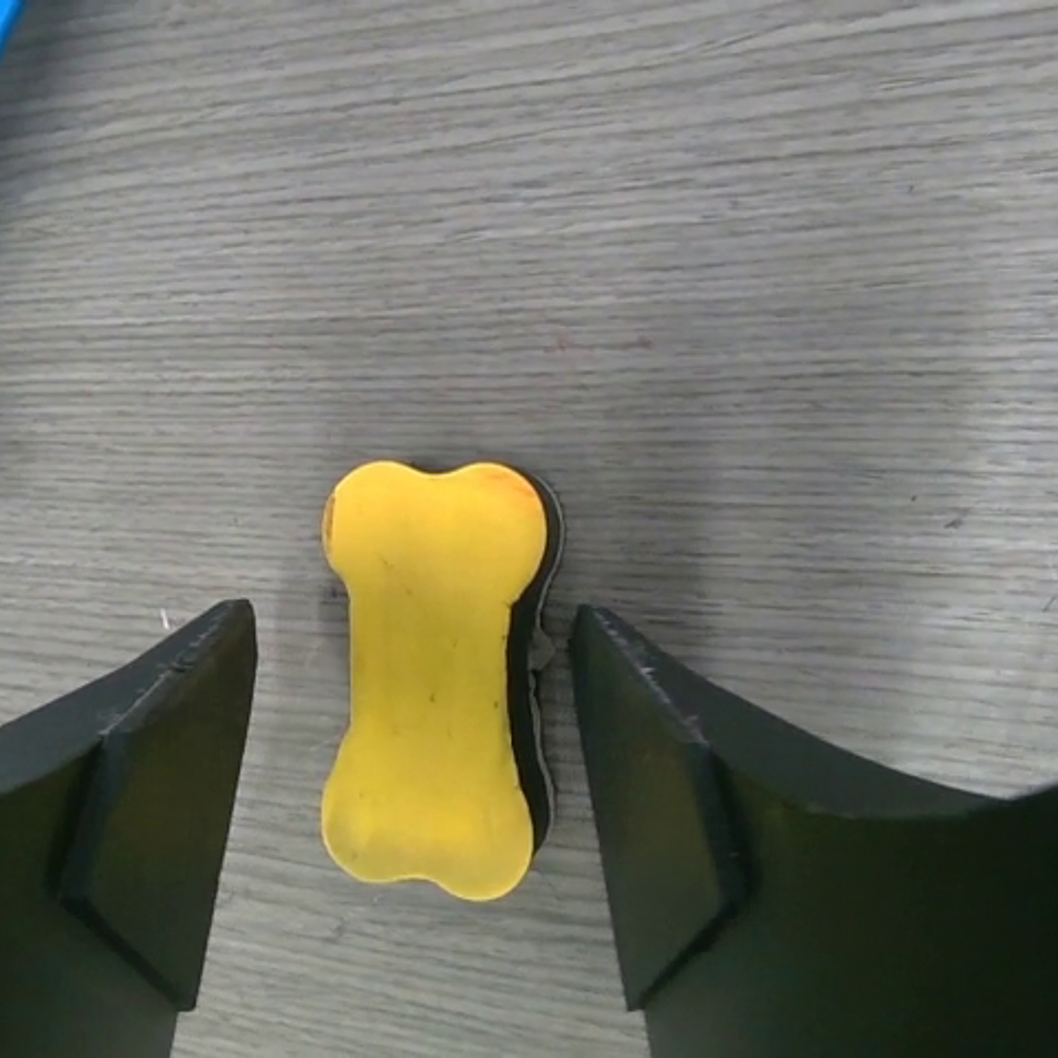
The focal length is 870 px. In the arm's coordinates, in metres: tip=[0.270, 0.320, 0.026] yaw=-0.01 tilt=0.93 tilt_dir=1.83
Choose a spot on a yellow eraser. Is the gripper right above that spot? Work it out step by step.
Yellow eraser: at (439, 556)
Where the gripper would land: (410, 632)
Gap right in the picture ≈ 0.007 m
Gap up in the picture ≈ 0.013 m
Picture right, in the arm's axes = (cos(yaw), sin(yaw)) = (cos(-0.01), sin(-0.01)) = (1.000, -0.010)
Picture up, in the arm's axes = (-sin(yaw), cos(yaw)) = (0.010, 1.000)
Move = gap right × picture right + gap up × picture up = 0.007 × (1.000, -0.010) + 0.013 × (0.010, 1.000) = (0.007, 0.013) m
Goal = tip + move = (0.270, 0.320) + (0.007, 0.013) = (0.277, 0.333) m
Length of the move = √(0.007² + 0.013²) = 0.015 m
Lined up (within 0.02 m)? 0.015 < 0.02, so yes
